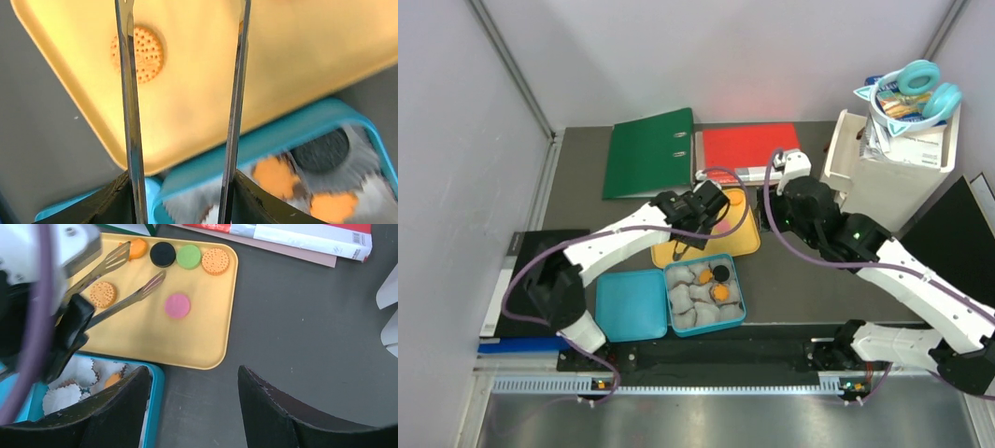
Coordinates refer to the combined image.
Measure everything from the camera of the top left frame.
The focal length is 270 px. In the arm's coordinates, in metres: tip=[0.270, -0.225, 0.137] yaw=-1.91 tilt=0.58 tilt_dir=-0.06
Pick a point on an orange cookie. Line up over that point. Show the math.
Orange cookie: at (138, 53)
Where the gripper would land: (205, 124)
Offset right in the image ≈ -0.058 m
Offset up in the image ≈ 0.064 m
Image right, in the arm's axes = (cos(yaw), sin(yaw)) = (cos(-1.91), sin(-1.91)) = (-0.333, -0.943)
Image up, in the arm's axes = (-sin(yaw), cos(yaw)) = (0.943, -0.333)
Move = offset right × image right + offset up × image up = -0.058 × (-0.333, -0.943) + 0.064 × (0.943, -0.333) = (0.080, 0.033) m
Target = tip + move = (0.270, -0.225) + (0.080, 0.033) = (0.350, -0.192) m
Distance to move = √(0.080² + 0.033²) = 0.087 m
Lined up to begin with (within 0.02 m)? 0.087 ≥ 0.02, so no
